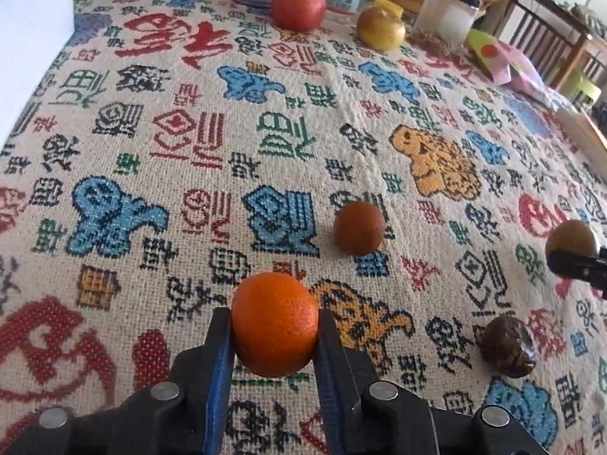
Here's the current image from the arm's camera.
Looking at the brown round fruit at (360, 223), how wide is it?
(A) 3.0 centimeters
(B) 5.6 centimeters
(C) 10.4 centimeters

A

